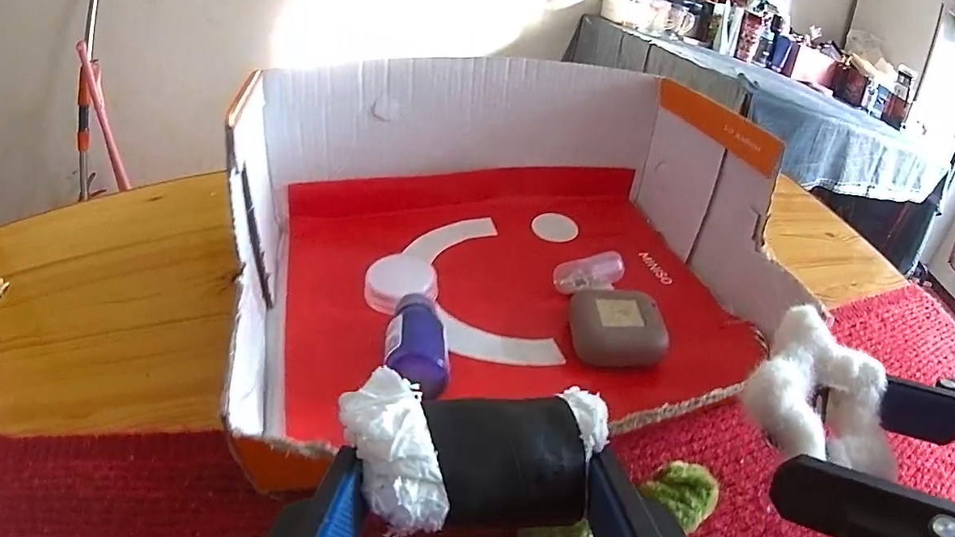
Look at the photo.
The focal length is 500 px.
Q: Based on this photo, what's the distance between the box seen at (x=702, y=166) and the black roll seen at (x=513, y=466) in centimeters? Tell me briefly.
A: Straight line: 26.9cm.
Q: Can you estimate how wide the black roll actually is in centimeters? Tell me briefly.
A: About 3.3cm across.
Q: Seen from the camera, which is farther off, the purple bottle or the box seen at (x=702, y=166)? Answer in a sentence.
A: The box is further away.
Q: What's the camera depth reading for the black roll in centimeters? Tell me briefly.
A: Roughly 10.7cm from the viewpoint.
